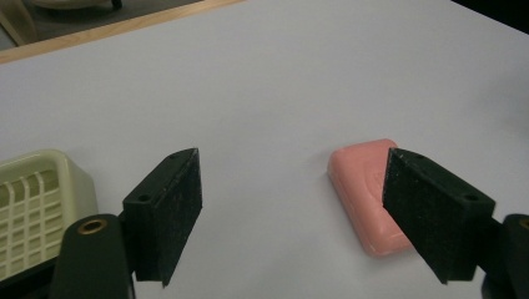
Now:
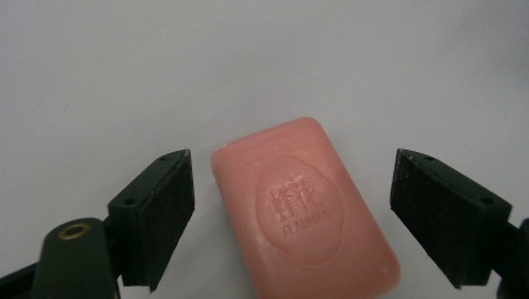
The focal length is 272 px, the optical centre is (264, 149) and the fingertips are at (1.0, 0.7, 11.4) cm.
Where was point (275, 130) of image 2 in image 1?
[370, 143]
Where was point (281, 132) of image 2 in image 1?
[374, 144]
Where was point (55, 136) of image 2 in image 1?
[216, 136]
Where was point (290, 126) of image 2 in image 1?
[378, 142]
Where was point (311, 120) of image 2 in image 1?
[390, 140]
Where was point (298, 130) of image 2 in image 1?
[384, 144]
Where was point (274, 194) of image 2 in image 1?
[375, 175]
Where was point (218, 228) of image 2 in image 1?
[327, 198]
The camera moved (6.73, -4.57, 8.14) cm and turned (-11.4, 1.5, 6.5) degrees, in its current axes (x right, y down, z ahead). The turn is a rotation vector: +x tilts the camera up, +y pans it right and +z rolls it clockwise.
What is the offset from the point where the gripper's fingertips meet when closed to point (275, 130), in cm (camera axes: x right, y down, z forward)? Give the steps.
Match in image 1: (370, 143)
Lens distortion: small
Without the rotation = (370, 143) rotated by (11.4, -1.5, -6.5) degrees = (360, 76)
Disparity in x = 360 - 275 = 85 px
Pixels from centre = 360 - 264 = 96 px
Depth = (focal length * move right - pixels from centre * move ahead) / disparity = (272 * 6.73 - 96 * 8.14) / 85 = (1830.56 - 781.44) / 85 = 1049.12 / 85 = 12.3 cm
Right of the camera = (x - centre x) * depth / focal length = (275 - 264) * 12.3 / 272 = 0.5 cm
Down from the camera = (y - centre y) * depth / focal length = (130 - 149) * 12.3 / 272 = -0.9 cm
From the fingertips = (right, down, depth) - fingertips = (0.5, -0.9, 12.3) - (1.0, 0.7, 11.4) = (-0.5, -1.6, 0.9) cm
If I closed now, would that point be between the fingertips? maybe
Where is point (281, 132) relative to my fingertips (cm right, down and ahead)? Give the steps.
Match in image 1: (374, 144)
Lens distortion: small
Without the rotation = (374, 144) rotated by (11.4, -1.5, -6.5) degrees = (364, 77)
Disparity in x = 364 - 281 = 83 px
Pixels from centre = 364 - 264 = 100 px
Depth = (focal length * move right - pixels from centre * move ahead) / disparity = (272 * 6.73 - 100 * 8.14) / 83 = (1830.56 - 814) / 83 = 1016.56 / 83 = 12.2 cm
Right of the camera = (x - centre x) * depth / focal length = (281 - 264) * 12.2 / 272 = 0.8 cm
Down from the camera = (y - centre y) * depth / focal length = (132 - 149) * 12.2 / 272 = -0.8 cm
From the fingertips = (right, down, depth) - fingertips = (0.8, -0.8, 12.2) - (1.0, 0.7, 11.4) = (-0.2, -1.5, 0.8) cm
If I closed now, would that point be between the fingertips? maybe
